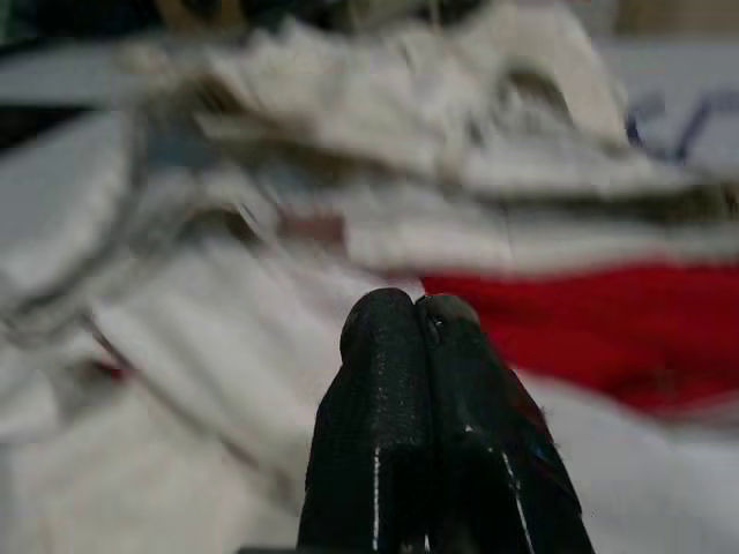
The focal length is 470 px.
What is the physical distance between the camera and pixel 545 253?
23.1 cm

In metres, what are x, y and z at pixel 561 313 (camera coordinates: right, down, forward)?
(0.080, 0.015, 0.203)

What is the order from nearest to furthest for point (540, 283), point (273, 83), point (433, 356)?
point (433, 356) → point (540, 283) → point (273, 83)

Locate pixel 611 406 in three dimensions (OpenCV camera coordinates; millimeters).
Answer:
(82, 45, 166)

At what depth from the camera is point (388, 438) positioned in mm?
58

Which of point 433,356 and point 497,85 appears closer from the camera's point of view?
point 433,356

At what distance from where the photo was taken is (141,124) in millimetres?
245

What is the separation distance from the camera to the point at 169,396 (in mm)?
211

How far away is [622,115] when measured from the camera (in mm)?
319

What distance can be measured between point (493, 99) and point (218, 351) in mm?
208

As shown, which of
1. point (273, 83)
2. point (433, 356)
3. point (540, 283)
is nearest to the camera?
point (433, 356)

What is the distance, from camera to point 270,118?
0.795 ft

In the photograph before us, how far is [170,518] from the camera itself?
0.17 meters

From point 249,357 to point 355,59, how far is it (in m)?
0.25

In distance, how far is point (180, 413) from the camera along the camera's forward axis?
207 mm

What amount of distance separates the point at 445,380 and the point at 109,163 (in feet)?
0.90

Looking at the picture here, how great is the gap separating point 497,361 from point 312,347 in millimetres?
134

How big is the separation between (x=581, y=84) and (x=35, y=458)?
39.8cm

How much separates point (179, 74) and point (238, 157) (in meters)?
0.05

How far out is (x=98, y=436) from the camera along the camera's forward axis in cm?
20.6

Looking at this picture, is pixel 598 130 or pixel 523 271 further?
pixel 598 130

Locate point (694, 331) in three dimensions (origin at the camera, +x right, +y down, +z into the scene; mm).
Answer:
(125, 21, 186)
